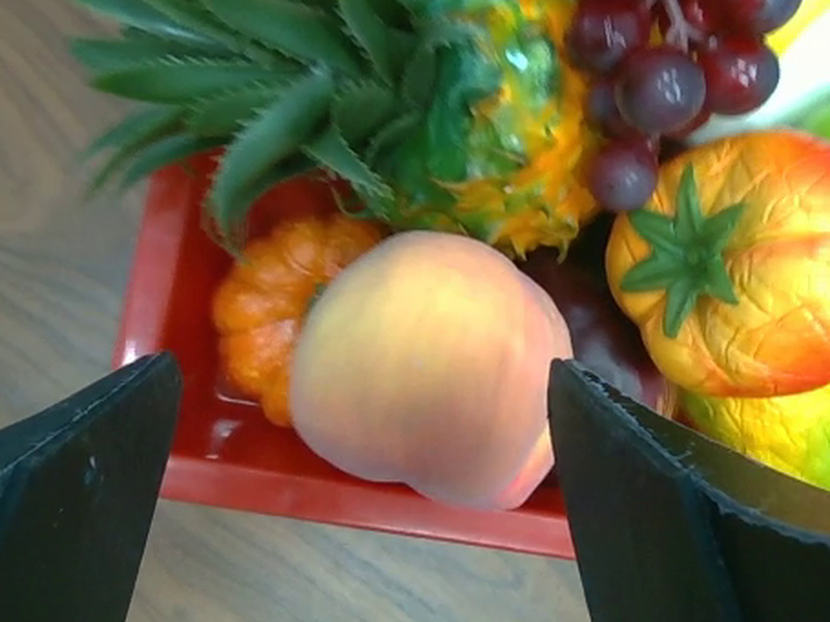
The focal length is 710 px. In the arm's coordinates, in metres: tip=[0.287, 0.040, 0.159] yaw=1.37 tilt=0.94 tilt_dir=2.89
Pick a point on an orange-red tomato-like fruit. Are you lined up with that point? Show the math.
Orange-red tomato-like fruit: pixel (772, 263)
Going straight down, the gripper lands at: (358, 370)
Offset right in the image ≈ 0.099 m
Offset up in the image ≈ 0.026 m
Image right, in the arm's axes = (cos(yaw), sin(yaw)) = (cos(1.37), sin(1.37)) = (0.199, 0.980)
Image up, in the arm's axes = (-sin(yaw), cos(yaw)) = (-0.980, 0.199)
Move = offset right × image right + offset up × image up = 0.099 × (0.199, 0.980) + 0.026 × (-0.980, 0.199) = (-0.006, 0.102) m
Goal = tip + move = (0.287, 0.040) + (-0.006, 0.102) = (0.281, 0.142) m
Length of the move = √((-0.006)² + 0.102²) = 0.102 m
Lined up (within 0.02 m)? 0.102 ≥ 0.02, so no
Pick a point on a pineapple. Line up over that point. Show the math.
Pineapple: pixel (489, 126)
Going straight down, the gripper lands at: (358, 370)
Offset right in the image ≈ 0.034 m
Offset up in the image ≈ 0.063 m
Image right, in the arm's axes = (cos(yaw), sin(yaw)) = (cos(1.37), sin(1.37)) = (0.199, 0.980)
Image up, in the arm's axes = (-sin(yaw), cos(yaw)) = (-0.980, 0.199)
Move = offset right × image right + offset up × image up = 0.034 × (0.199, 0.980) + 0.063 × (-0.980, 0.199) = (-0.055, 0.046) m
Goal = tip + move = (0.287, 0.040) + (-0.055, 0.046) = (0.232, 0.086) m
Length of the move = √((-0.055)² + 0.046²) = 0.072 m
Lined up before the move (within 0.02 m)? 0.072 ≥ 0.02, so no
